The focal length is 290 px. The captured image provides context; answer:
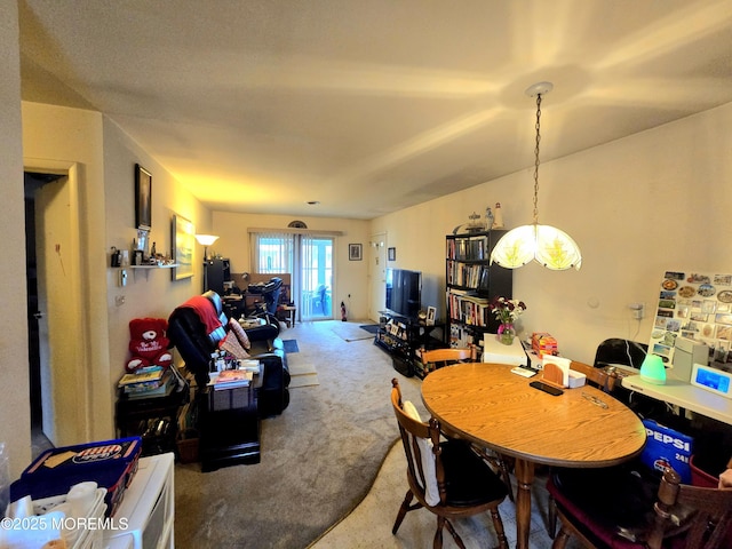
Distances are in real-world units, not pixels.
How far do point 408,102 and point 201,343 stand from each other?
243 cm

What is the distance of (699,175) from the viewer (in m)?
1.82

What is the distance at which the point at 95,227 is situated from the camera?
75.4 inches

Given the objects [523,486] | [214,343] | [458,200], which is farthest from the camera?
[458,200]

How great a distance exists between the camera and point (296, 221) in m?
6.35

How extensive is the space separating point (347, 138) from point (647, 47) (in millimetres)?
1698

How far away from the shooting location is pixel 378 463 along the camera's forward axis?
6.89ft

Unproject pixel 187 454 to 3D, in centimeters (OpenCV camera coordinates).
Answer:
(-127, 128, 208)

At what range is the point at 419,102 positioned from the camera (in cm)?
175

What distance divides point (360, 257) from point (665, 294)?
5.50m

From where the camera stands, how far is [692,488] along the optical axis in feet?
2.84

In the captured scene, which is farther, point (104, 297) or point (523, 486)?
point (104, 297)

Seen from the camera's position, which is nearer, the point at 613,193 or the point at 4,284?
the point at 4,284

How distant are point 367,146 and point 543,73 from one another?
1299 millimetres

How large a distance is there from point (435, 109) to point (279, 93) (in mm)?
935

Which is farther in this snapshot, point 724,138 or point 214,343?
point 214,343

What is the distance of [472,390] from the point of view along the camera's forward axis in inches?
64.8

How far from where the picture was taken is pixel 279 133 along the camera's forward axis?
2.18 m

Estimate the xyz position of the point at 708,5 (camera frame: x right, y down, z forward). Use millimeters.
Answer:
(1254, -986, 1073)

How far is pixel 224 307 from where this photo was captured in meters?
4.86

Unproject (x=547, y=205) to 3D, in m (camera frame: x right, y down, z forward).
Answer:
(1.68, -0.64, 2.72)

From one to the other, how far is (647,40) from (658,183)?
1.16 m

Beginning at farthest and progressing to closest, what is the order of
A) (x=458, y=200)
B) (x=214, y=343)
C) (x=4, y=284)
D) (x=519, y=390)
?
(x=458, y=200)
(x=214, y=343)
(x=519, y=390)
(x=4, y=284)
